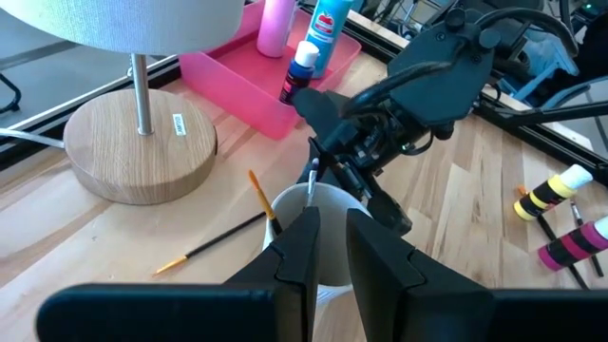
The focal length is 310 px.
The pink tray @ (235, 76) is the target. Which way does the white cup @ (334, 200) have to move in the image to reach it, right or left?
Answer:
left
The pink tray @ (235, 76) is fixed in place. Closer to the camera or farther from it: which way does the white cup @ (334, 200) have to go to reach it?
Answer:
farther
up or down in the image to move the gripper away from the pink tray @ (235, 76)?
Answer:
down
